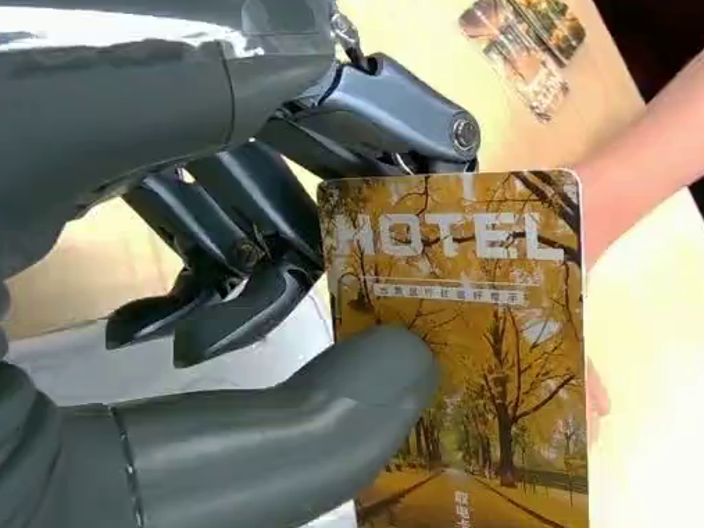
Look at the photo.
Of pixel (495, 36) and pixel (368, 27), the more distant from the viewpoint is pixel (495, 36).
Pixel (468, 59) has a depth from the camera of 0.341 m.
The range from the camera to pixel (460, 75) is 0.333 m.
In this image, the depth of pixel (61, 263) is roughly 0.194 m.
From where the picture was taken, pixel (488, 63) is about 0.348 m away.
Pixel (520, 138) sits 0.339 m from the camera.
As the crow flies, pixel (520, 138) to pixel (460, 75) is 0.049 m.
